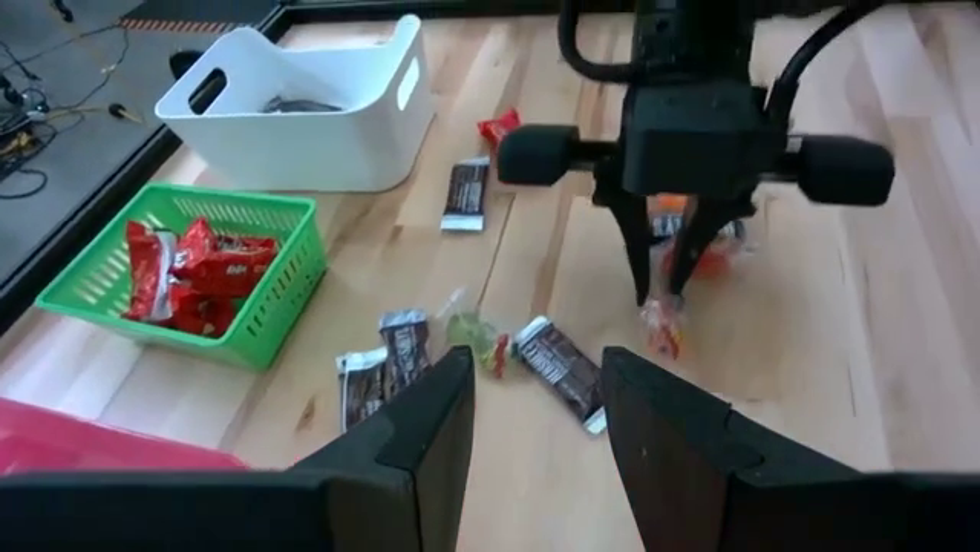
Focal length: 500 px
Before I pick it up, is the green basket wider than 10 inches?
A: Yes
B: No
B
What is the distance between the camera and the red wrapper at pixel (222, 262)?
A: 23 inches
B: 12 inches
C: 44 inches
D: 6 inches
B
Quick one: depth of the green basket?
A: 4 inches
B: 13 inches
C: 7 inches
D: 22 inches
B
